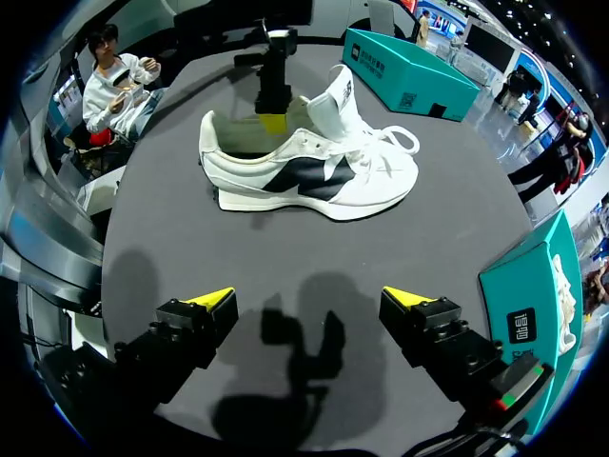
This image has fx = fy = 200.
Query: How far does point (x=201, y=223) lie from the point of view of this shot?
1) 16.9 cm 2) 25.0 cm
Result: 2
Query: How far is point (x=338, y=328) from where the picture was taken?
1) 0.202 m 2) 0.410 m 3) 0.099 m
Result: 1
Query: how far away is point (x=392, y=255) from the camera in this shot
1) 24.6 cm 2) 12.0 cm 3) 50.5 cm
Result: 1
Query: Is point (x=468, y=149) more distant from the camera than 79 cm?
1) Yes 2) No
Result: 2
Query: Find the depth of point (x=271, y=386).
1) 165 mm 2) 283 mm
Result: 1
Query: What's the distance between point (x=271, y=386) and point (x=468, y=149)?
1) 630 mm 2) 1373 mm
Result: 1
